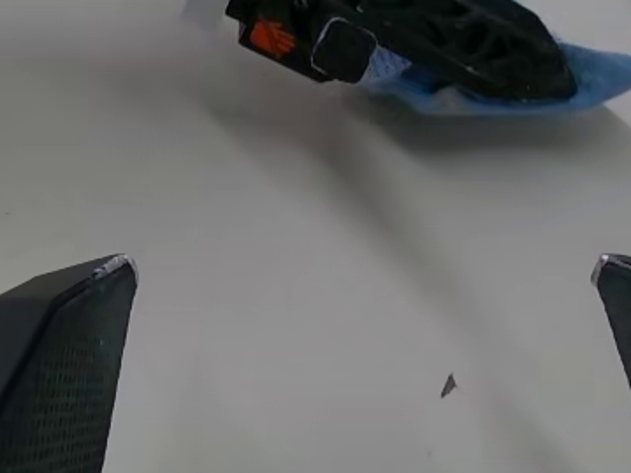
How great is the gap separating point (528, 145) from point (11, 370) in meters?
0.197

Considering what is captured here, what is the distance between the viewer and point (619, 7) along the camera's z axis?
277 millimetres

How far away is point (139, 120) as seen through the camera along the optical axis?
0.222 meters

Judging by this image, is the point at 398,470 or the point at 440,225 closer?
the point at 398,470

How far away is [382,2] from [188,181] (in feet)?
0.258

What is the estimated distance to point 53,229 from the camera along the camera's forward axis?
0.652ft

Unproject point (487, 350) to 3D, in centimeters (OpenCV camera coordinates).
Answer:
(4.7, 3.1, 18.8)

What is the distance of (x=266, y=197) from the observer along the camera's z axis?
0.689ft

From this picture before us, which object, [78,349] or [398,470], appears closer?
[78,349]

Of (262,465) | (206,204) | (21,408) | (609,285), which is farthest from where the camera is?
(206,204)

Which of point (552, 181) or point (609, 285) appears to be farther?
point (552, 181)

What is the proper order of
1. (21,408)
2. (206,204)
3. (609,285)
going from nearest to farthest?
1. (21,408)
2. (609,285)
3. (206,204)

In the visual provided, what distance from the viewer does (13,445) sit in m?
0.064

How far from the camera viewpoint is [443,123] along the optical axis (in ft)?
0.759

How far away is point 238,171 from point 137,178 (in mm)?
31

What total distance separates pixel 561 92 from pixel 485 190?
0.038 metres

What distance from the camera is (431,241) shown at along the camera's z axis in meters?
0.206

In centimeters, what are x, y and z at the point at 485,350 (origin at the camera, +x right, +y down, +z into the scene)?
(4.6, 3.1, 18.8)

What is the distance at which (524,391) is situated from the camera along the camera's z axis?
183 mm

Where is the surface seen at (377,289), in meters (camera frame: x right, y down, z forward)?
(0.017, 0.015, 0.196)

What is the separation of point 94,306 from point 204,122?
145mm

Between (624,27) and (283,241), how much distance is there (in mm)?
173

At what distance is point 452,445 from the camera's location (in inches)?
6.84
